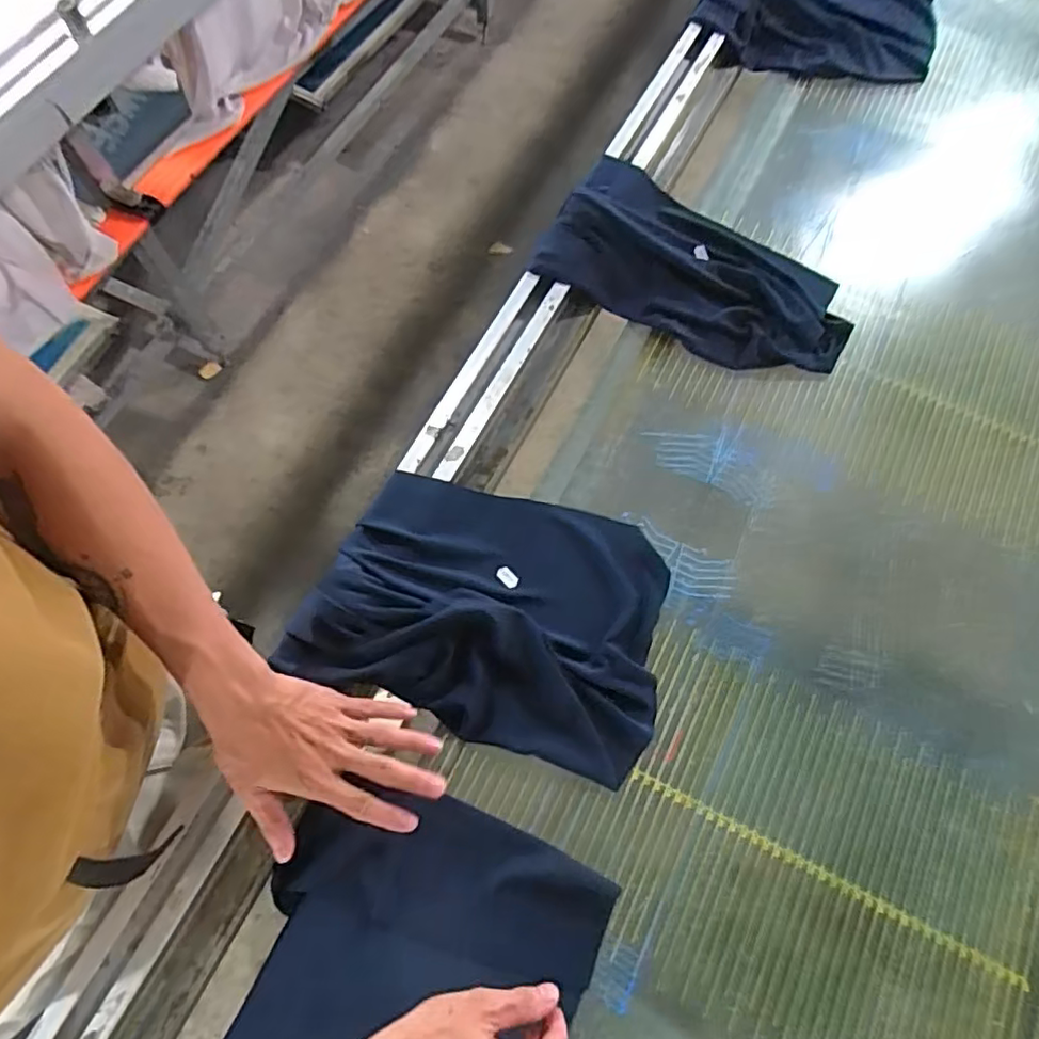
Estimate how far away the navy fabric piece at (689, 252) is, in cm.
74.4
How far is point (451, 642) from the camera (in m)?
0.558
